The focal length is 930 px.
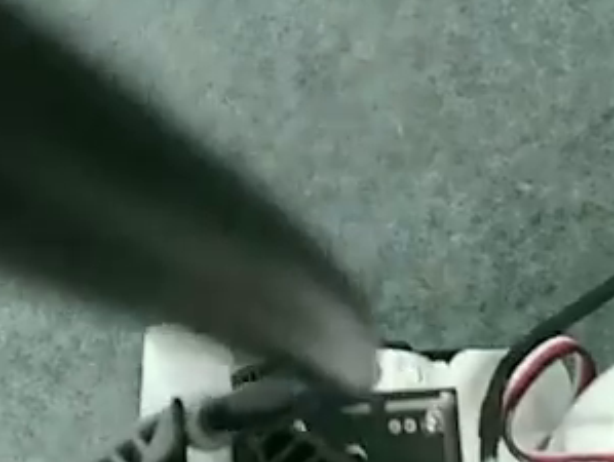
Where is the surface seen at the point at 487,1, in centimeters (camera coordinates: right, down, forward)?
(6.7, -8.5, 35.1)

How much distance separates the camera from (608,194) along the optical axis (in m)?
0.316

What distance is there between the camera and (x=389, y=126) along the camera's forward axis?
34.7 cm

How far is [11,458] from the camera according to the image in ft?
1.143

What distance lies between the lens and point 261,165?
0.358 meters

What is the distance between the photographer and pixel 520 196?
0.325 metres

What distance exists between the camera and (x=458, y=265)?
1.061 feet

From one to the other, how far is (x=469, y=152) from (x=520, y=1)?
0.061 meters

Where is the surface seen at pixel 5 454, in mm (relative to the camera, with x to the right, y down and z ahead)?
(-115, 85, 350)

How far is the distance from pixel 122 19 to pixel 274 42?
0.245 ft

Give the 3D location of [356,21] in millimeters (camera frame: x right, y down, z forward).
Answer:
(19, -81, 366)

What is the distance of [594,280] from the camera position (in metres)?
0.308

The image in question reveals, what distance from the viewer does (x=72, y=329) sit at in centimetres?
35.9

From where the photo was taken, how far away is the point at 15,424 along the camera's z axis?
0.353m
